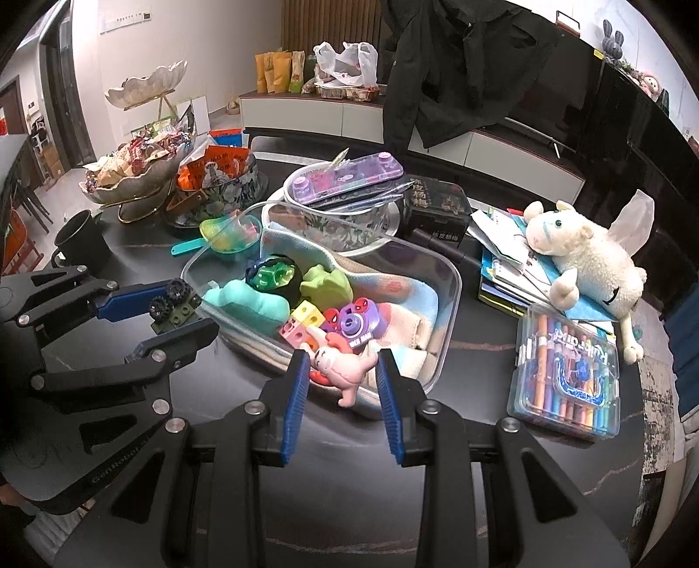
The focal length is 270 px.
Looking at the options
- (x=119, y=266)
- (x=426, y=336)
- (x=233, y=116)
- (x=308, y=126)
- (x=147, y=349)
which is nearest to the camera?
(x=147, y=349)

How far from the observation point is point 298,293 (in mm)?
272

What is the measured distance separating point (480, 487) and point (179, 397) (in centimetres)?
31.5

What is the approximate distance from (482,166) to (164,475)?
141.1cm

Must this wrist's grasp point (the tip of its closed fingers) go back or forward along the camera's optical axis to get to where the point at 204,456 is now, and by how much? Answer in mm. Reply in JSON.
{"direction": "back", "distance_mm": 69}

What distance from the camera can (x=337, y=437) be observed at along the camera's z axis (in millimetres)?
221

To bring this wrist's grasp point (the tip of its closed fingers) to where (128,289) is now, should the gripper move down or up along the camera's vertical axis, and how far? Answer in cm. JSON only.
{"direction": "up", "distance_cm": 3.4}

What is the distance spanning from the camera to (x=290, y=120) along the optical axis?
4.139 feet

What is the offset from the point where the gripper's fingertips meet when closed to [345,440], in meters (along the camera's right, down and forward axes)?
(0.002, 0.109, 0.090)

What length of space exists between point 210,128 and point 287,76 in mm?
1183

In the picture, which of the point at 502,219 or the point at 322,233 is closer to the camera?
the point at 322,233

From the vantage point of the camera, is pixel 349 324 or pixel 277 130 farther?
pixel 277 130

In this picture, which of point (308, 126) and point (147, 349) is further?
point (308, 126)

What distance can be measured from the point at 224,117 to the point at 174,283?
286.4cm

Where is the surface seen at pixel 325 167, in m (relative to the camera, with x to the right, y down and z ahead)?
(-0.027, -0.182, 0.388)

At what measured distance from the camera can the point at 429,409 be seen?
0.073 meters

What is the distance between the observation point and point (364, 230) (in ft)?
0.852

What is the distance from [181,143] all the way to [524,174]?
53.65 inches

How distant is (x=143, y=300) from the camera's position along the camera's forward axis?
0.411ft

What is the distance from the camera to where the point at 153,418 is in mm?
71

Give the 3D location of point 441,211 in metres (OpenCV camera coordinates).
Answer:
(0.134, -0.099, 0.340)

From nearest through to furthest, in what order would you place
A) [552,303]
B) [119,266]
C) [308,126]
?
1. [552,303]
2. [119,266]
3. [308,126]

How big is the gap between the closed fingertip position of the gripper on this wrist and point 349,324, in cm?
12.2

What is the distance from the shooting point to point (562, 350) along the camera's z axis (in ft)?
0.765

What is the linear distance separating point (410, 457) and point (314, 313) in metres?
0.184

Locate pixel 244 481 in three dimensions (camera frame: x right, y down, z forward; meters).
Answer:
(-0.022, 0.044, 0.045)

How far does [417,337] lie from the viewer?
0.799 ft
